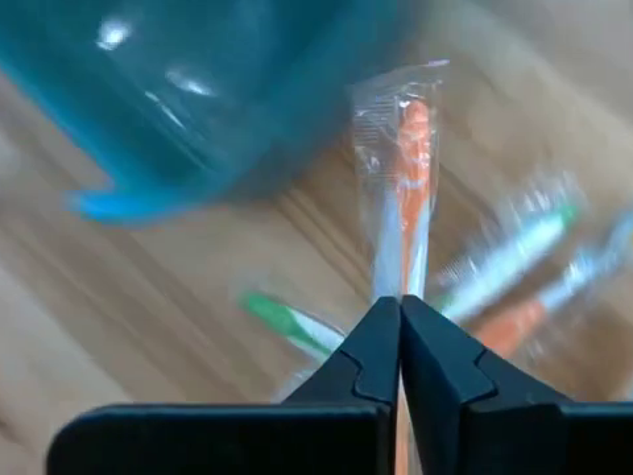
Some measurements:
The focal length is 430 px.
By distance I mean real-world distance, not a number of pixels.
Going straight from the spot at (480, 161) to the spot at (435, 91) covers 0.034 m.
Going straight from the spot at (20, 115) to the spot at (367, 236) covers 0.169 m.
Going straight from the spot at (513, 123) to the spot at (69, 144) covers 0.194 m.
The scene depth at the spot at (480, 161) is 0.165 m.
